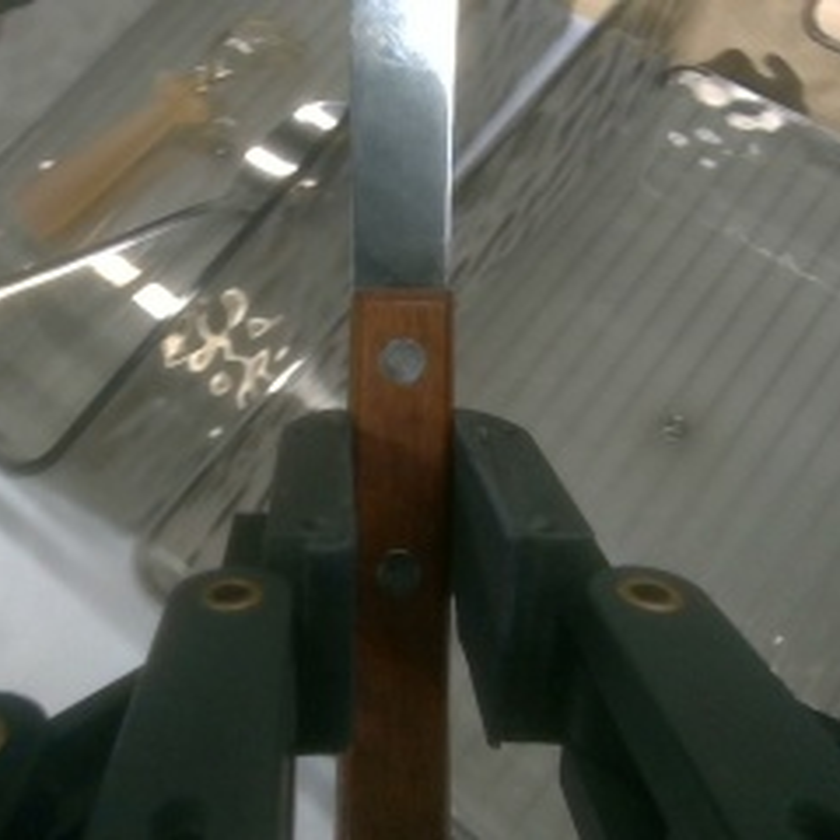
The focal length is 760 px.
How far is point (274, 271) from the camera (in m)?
0.204
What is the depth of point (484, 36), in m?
0.289
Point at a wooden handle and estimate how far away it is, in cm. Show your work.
Position in the image: (61, 197)
Opposite edges: (27, 223), (197, 89)
Size in pixels = sqrt((197 - 27)^2 + (223 - 89)^2) = 216 px
Physical size: about 8.2 cm
Depth = focal length * physical size / size in pixels = 760 * 8.2 / 216 = 28.9 cm
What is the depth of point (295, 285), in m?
0.219
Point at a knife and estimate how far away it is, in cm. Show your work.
Position in the image: (397, 761)
Opposite edges: (356, 419), (450, 420)
Size in pixels = sqrt((450 - 356)^2 + (420 - 419)^2) = 94 px
Physical size: about 1.1 cm
Depth = focal length * physical size / size in pixels = 760 * 1.1 / 94 = 8.9 cm
